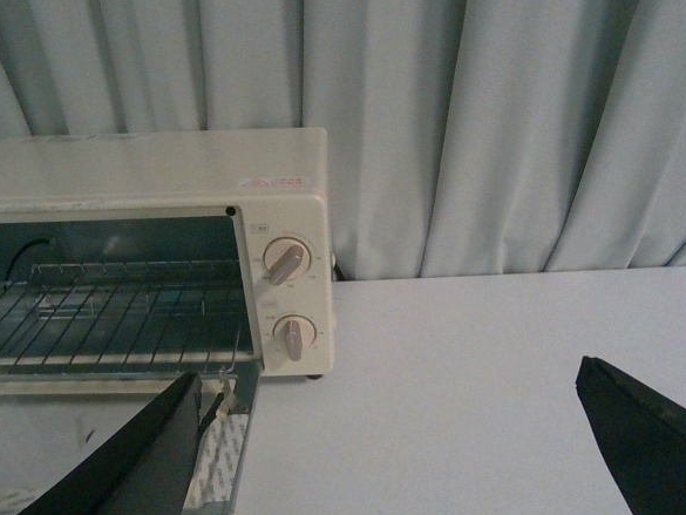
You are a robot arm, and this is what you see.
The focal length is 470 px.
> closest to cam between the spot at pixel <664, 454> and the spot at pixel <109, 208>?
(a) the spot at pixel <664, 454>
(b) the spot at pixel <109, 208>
a
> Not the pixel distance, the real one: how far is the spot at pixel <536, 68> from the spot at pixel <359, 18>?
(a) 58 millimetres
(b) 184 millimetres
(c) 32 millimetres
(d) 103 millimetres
b
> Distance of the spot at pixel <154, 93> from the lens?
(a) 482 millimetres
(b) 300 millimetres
a
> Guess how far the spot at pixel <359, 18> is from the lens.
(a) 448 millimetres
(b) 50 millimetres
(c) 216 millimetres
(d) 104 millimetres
a
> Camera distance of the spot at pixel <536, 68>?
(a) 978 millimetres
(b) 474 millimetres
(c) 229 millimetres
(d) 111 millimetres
b
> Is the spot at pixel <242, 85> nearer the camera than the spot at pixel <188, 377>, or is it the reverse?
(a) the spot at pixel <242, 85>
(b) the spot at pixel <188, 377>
b
